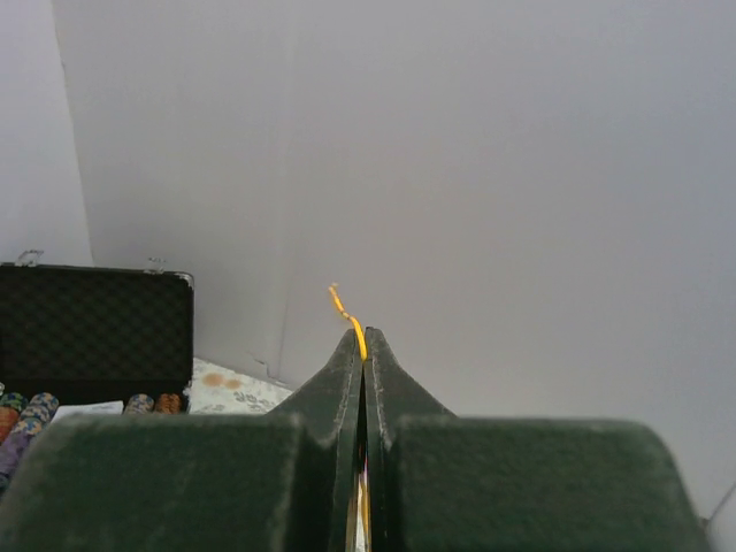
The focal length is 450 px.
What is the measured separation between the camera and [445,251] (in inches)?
27.14

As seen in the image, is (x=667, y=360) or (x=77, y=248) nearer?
(x=667, y=360)

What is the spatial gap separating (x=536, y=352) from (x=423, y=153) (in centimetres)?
35.9

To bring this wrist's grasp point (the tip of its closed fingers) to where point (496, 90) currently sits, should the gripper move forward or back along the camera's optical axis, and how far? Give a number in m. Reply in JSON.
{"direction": "forward", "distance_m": 0.425}

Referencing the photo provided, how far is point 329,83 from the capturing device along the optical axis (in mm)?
631

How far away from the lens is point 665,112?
1.747 ft

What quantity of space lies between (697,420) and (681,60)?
20.62 inches

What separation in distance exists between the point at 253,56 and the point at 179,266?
0.398m

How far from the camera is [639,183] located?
0.573 meters

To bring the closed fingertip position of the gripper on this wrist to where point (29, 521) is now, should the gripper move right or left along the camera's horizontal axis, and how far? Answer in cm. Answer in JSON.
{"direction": "left", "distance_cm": 2.1}

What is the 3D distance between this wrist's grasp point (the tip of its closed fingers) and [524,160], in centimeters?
53.0

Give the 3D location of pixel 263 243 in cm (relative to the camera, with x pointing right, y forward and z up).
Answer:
(-17.8, 77.2, 6.4)

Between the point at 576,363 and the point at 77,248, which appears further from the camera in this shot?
the point at 77,248

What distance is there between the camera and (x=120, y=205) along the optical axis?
0.812 metres

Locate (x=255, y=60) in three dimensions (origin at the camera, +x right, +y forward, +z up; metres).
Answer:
(-0.162, 0.645, 0.317)

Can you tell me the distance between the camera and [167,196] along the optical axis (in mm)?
779

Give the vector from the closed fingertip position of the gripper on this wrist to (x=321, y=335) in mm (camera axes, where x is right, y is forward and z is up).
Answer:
(-84, 671, -79)

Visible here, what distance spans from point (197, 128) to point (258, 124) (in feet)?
0.353

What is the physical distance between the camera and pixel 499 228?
2.137ft

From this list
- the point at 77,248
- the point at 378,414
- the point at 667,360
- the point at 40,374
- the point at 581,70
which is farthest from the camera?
the point at 77,248

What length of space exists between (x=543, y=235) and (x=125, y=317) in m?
0.663

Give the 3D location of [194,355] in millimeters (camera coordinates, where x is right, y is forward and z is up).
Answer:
(-354, 919, -153)

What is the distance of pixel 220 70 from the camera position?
0.665 m

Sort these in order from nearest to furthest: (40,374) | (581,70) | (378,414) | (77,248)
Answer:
(378,414)
(581,70)
(40,374)
(77,248)

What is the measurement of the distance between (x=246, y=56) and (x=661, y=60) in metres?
0.534

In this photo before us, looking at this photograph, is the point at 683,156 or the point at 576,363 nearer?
the point at 683,156

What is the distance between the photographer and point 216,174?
73.9 cm
